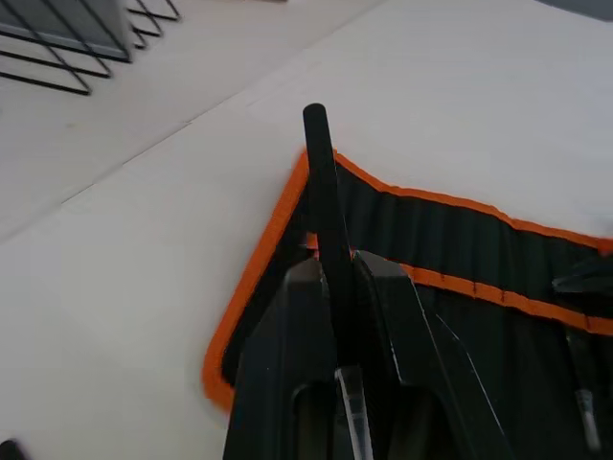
1. What is the distance between the camera and the surface at <482, 266>? A rough figure will do.
Maybe 213 mm.
2. Check whether the distance from the camera to the surface at <225, 361> exceeds 80 mm.
yes
3. Of the surface at <333, 233> and the surface at <438, 364>, which one is farther from the camera?
The surface at <333, 233> is the more distant one.
4. Need depth of the surface at <244, 277> from the camera. A rough figure will do.
It's 196 mm away.
5. What's the depth to the surface at <131, 186>? A rough figure will do.
The depth is 232 mm.
6. So how far away from us is the surface at <126, 181> in this picture? A rough figure will do.
It's roughly 235 mm from the lens.
7. Determine the distance from the surface at <333, 233> to the surface at <244, 277>. A rough figure will do.
Approximately 115 mm.
